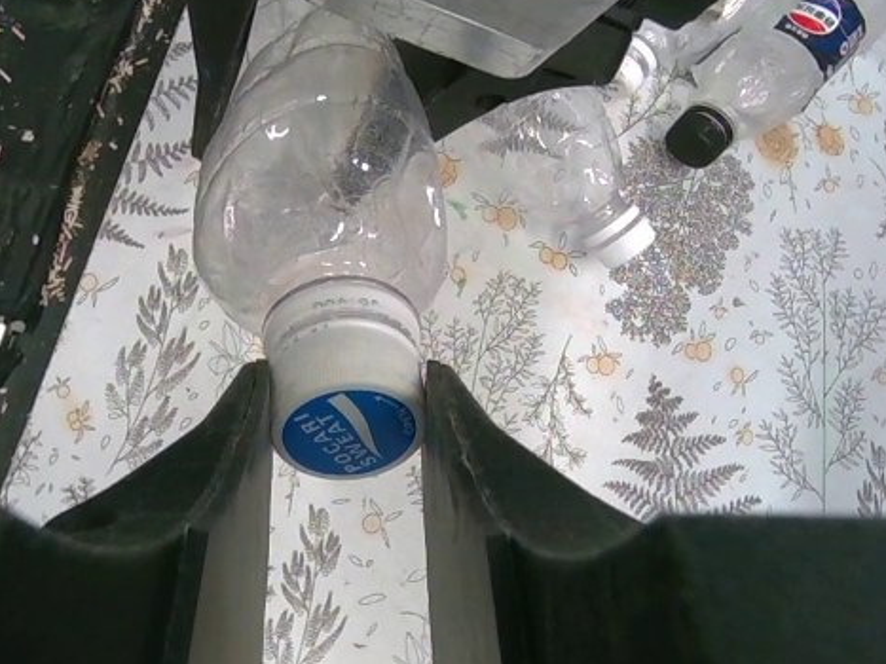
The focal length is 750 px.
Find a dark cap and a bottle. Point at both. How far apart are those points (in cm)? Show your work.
Dark cap: at (699, 135), depth ≈ 39.5 cm
Bottle: at (319, 202), depth ≈ 15.8 cm
Gap across the image ≈ 19.9 cm
Depth gap = 39.5 − 15.8 = 23.7 cm
Total distance = √(gap across the image² + depth gap²) = √(19.9² + 23.7²) = 30.9 cm
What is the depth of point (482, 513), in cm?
7.7
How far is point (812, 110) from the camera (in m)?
0.454
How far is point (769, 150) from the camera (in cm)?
44.2
